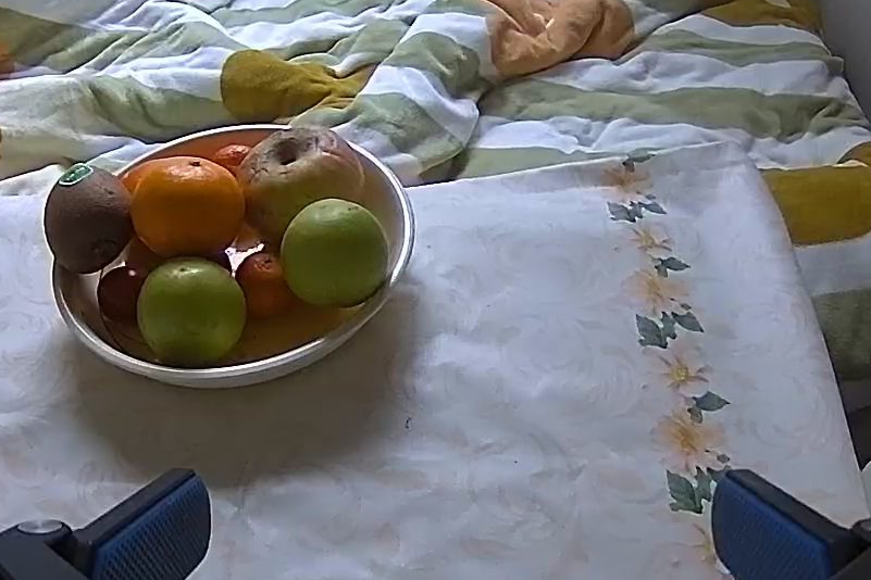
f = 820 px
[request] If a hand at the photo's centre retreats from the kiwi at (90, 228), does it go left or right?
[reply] right
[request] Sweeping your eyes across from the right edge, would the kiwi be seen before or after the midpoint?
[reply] after
